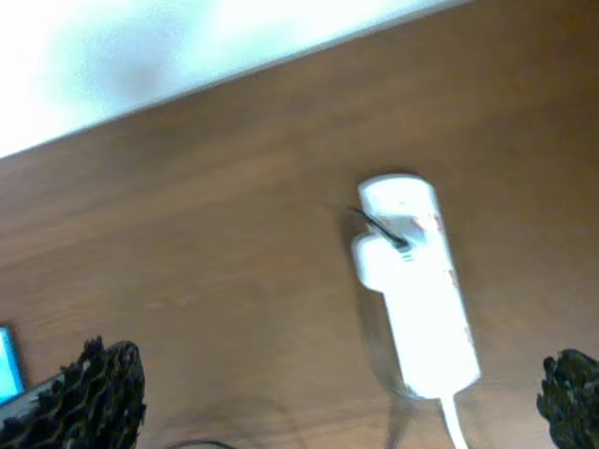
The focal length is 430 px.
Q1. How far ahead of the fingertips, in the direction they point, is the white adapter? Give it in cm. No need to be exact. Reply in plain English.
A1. That'd be 26 cm.

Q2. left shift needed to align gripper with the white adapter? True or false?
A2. false

